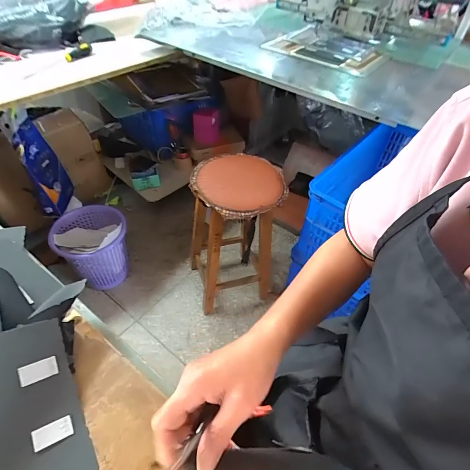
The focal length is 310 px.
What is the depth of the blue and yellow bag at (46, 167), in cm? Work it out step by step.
Endpoints: (23, 122), (64, 212)
Physical size ≈ 41.9 cm
Size in pixels = √((64 - 23)² + (212 - 122)²) = 99 px
Distance = focal length × physical size / size in pixels = 310 × 41.9 / 99 = 131.2 cm
